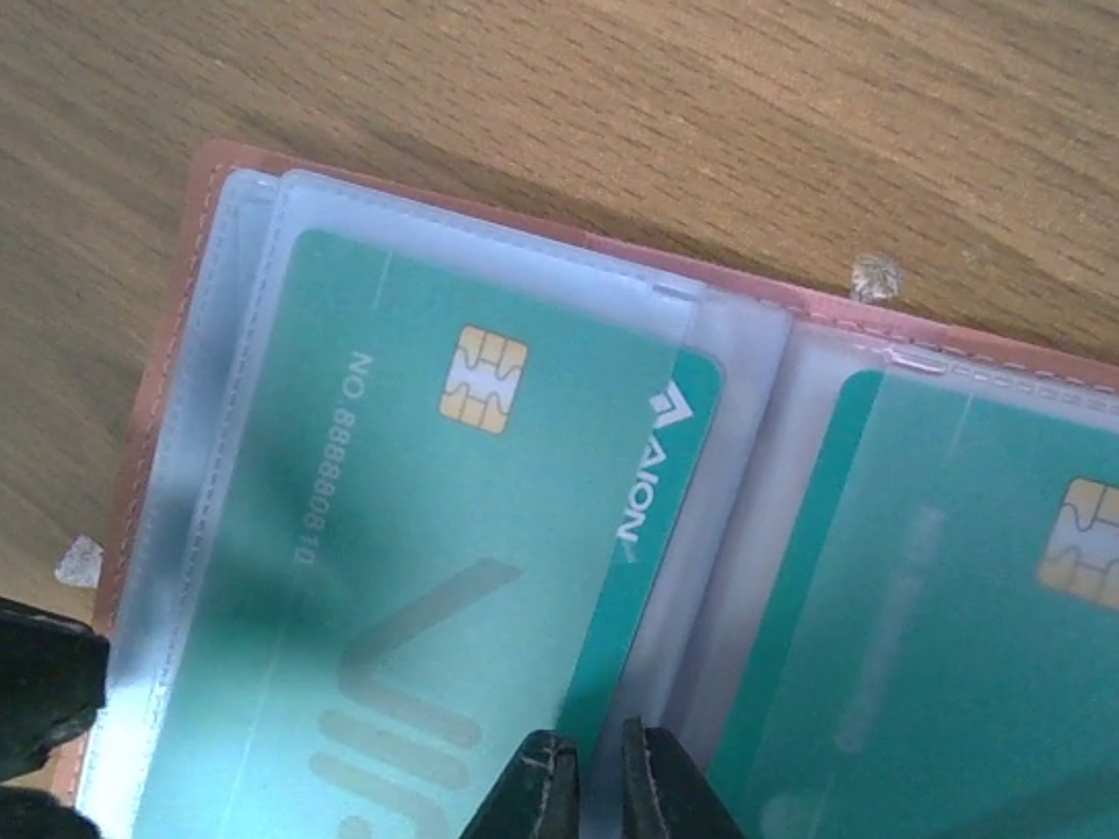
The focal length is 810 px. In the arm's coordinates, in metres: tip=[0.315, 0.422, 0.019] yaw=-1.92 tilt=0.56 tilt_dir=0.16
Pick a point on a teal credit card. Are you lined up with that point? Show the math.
Teal credit card: pixel (456, 489)
Going straight down, the gripper lands at: (602, 775)
Offset right in the picture: about -0.015 m
Offset up in the picture: about 0.034 m
Picture right, in the arm's axes = (cos(yaw), sin(yaw)) = (cos(-1.92), sin(-1.92)) = (-0.342, -0.940)
Picture up, in the arm's axes = (-sin(yaw), cos(yaw)) = (0.940, -0.342)
Move = offset right * picture right + offset up * picture up = -0.015 * (-0.342, -0.940) + 0.034 * (0.940, -0.342) = (0.037, 0.002) m
Target = tip + move = (0.315, 0.422) + (0.037, 0.002) = (0.352, 0.424) m
Length of the move = sqrt(0.037^2 + 0.002^2) = 0.037 m
Lined up (within 0.02 m)? 0.037 >= 0.02, so no
